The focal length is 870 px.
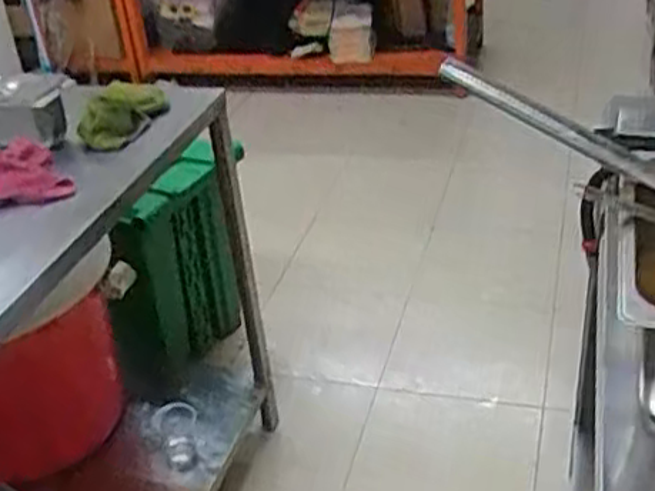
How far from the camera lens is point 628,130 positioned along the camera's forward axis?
1239 mm

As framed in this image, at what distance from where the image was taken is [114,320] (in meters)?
1.813

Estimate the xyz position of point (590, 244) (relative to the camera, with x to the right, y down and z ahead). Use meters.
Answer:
(0.370, -0.001, 1.241)

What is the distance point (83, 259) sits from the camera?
66.30 inches

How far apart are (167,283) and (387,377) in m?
0.583

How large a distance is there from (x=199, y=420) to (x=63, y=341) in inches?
15.45

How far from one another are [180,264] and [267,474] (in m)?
0.548

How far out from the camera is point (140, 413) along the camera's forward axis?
1.788 metres

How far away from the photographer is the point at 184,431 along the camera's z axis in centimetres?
180.3

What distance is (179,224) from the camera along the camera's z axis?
2.076 meters

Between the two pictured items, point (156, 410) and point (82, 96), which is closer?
point (82, 96)

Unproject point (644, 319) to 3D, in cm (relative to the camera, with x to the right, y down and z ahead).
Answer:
(27.1, 6.3, 75.4)

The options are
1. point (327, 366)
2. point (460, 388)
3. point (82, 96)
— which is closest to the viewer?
point (82, 96)

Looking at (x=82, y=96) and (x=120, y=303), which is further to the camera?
(x=120, y=303)

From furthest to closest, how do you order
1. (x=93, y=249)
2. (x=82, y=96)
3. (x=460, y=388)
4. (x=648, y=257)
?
1. (x=460, y=388)
2. (x=93, y=249)
3. (x=82, y=96)
4. (x=648, y=257)

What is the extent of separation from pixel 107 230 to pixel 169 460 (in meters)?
0.492

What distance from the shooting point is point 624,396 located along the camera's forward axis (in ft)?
2.768

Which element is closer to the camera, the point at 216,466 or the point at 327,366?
the point at 216,466

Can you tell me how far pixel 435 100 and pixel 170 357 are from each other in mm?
923

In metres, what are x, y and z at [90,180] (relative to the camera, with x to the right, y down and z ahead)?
(-0.402, -0.110, 1.468)

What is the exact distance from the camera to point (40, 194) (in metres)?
1.296

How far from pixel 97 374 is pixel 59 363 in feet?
0.270

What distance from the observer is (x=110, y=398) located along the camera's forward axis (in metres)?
1.634
